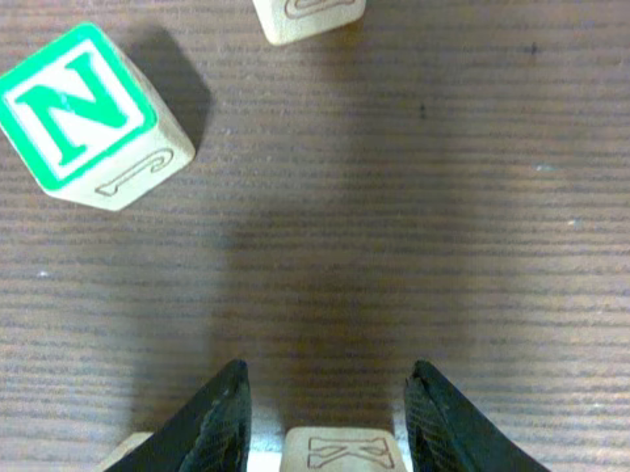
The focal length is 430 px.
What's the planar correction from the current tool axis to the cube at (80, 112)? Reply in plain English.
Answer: You'd move 2.1 in left and 2.2 in up.
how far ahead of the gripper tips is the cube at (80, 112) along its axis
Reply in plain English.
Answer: 0.9 in from the fingertips.
